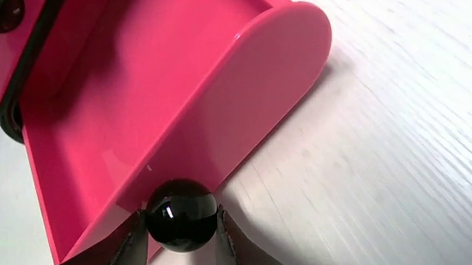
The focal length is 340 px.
| breadth of the round black knob @ (181, 209) (m) | 0.027 |
